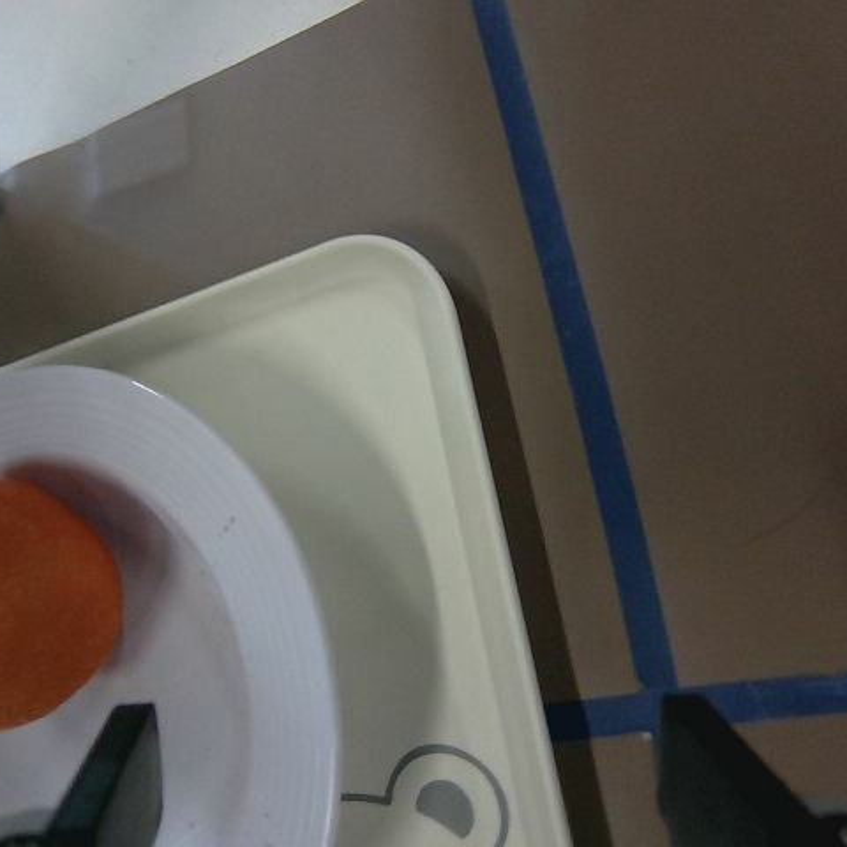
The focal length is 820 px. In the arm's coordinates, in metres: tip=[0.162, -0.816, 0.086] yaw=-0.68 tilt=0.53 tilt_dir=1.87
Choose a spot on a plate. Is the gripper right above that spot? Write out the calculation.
Plate: at (223, 643)
Going straight down, the gripper lands at: (508, 680)
Gap right in the image ≈ -0.094 m
Gap up in the image ≈ 0.008 m
Image right, in the arm's axes = (cos(yaw), sin(yaw)) = (cos(-0.68), sin(-0.68)) = (0.778, -0.629)
Image up, in the arm's axes = (-sin(yaw), cos(yaw)) = (0.629, 0.778)
Move = gap right * image right + gap up * image up = -0.094 * (0.778, -0.629) + 0.008 * (0.629, 0.778) = (-0.068, 0.065) m
New position = tip + move = (0.162, -0.816) + (-0.068, 0.065) = (0.094, -0.751) m
Distance to move = sqrt((-0.068)^2 + 0.065^2) = 0.094 m
Lined up (within 0.02 m)? 0.094 >= 0.02, so no
